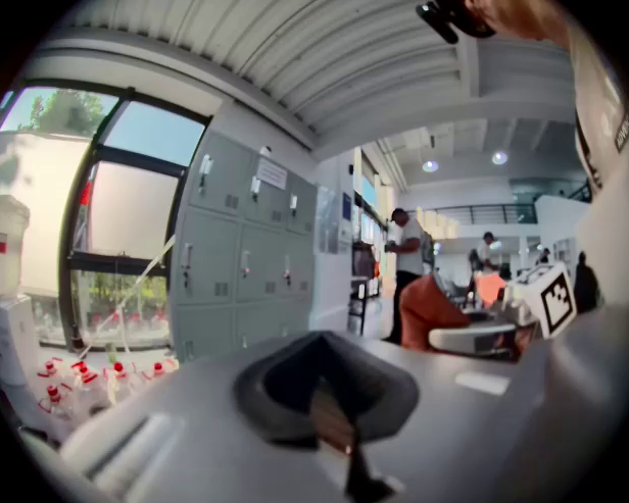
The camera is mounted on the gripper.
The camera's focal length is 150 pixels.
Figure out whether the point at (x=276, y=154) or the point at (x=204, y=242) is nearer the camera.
The point at (x=204, y=242)
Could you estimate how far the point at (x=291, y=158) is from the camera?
Approximately 5.5 feet
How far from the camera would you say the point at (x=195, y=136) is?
Approximately 2.6 feet
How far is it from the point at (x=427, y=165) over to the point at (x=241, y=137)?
Approximately 23.5 feet
